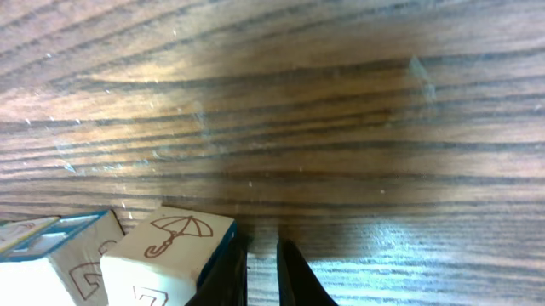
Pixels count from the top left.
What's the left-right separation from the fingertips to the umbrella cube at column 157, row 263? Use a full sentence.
To be in line with the umbrella cube at column 157, row 263, the fingertips should slide 31 mm to the left.
